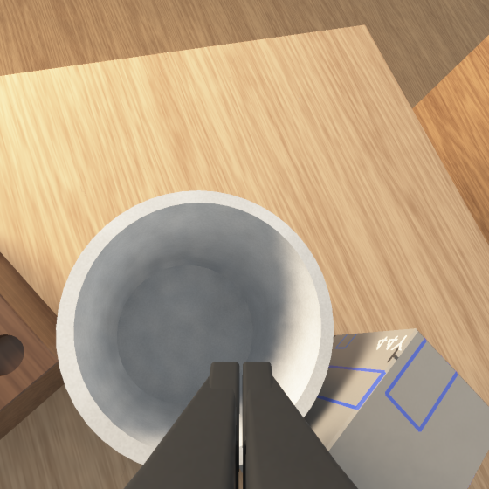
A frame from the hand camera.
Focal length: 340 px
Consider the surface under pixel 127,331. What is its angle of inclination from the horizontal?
0 degrees
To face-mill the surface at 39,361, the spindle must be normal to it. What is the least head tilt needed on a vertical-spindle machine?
0 degrees
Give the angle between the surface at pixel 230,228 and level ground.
89 degrees
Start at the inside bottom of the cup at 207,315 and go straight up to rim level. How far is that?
9 cm
